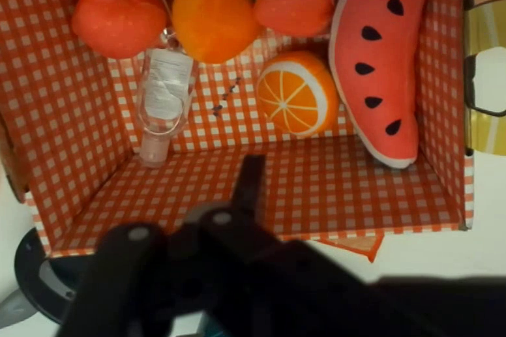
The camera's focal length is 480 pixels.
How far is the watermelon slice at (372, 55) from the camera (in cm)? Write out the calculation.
Real size ≈ 5.0 cm
Opposite edges: (329, 52), (416, 59)
Size in the image = √((416 − 329)² + (59 − 52)²) = 87 px
Depth = focal length × real size / size in the image = 480 × 5.0 / 87 = 27.6 cm
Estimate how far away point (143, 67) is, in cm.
34.2
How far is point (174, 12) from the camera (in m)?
0.296
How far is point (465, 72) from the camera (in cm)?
23.2
